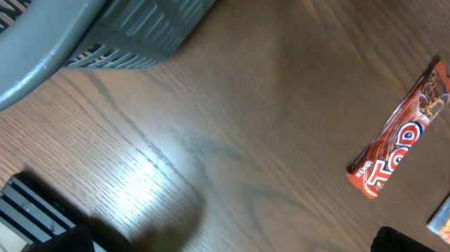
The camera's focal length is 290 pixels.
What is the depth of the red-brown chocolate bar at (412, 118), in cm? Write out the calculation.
Physical span ≈ 17.7 cm
Opposite edges: (357, 187), (447, 75)
Span in pixels = √((447 - 357)² + (187 - 75)²) = 144 px
Depth = focal length × physical span / span in pixels = 290 × 17.7 / 144 = 35.6 cm
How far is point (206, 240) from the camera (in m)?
0.39
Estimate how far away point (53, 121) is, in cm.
37.2
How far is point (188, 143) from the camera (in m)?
0.37
